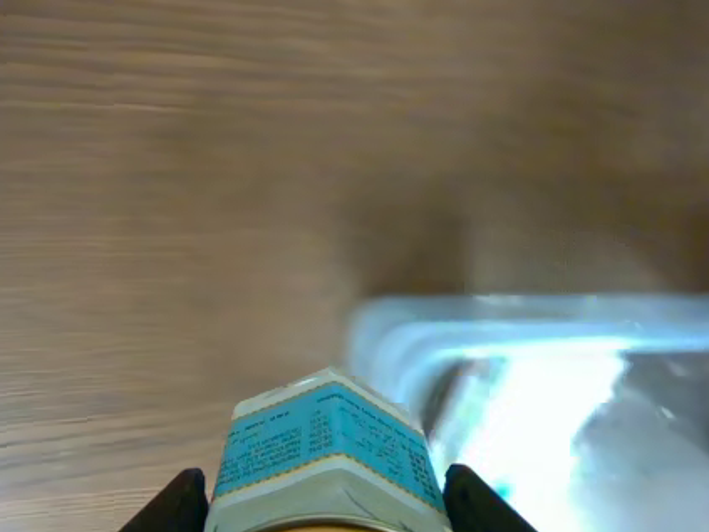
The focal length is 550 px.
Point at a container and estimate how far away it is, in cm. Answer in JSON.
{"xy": [326, 494], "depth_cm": 8.0}
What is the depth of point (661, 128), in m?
0.278
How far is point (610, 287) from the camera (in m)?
0.293
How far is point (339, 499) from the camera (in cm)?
7.9
